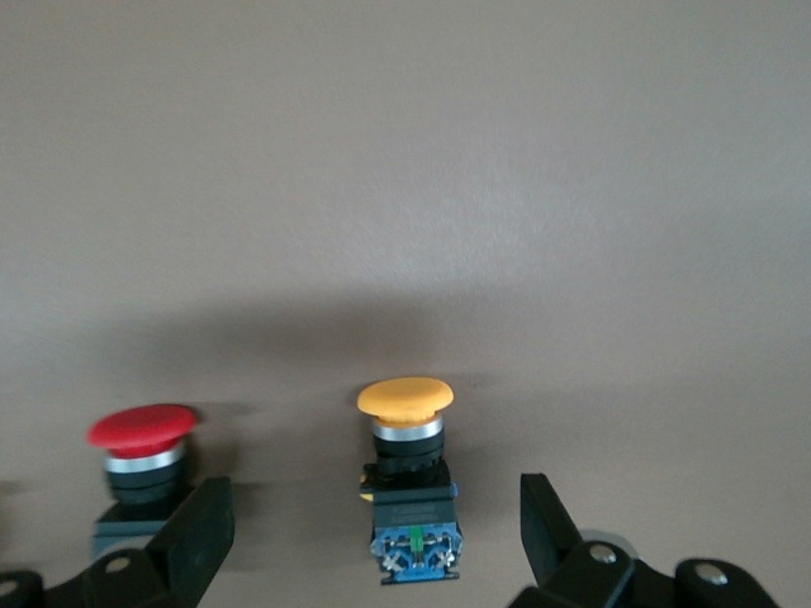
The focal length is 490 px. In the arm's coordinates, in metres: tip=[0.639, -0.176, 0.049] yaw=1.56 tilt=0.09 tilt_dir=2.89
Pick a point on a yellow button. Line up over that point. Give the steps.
Yellow button: pixel (401, 399)
Going straight down, the gripper lands at: (379, 445)
Gap right in the image ≈ 0.009 m
Gap up in the image ≈ 0.019 m
Image right, in the arm's axes = (cos(yaw), sin(yaw)) = (cos(1.56), sin(1.56)) = (0.011, 1.000)
Image up, in the arm's axes = (-sin(yaw), cos(yaw)) = (-1.000, 0.011)
Move = gap right × image right + gap up × image up = 0.009 × (0.011, 1.000) + 0.019 × (-1.000, 0.011) = (-0.019, 0.009) m
Target = tip + move = (0.639, -0.176) + (-0.019, 0.009) = (0.620, -0.167) m
Distance to move = √((-0.019)² + 0.009²) = 0.021 m
Lined up before the move (within 0.02 m)? 0.021 ≥ 0.02, so no
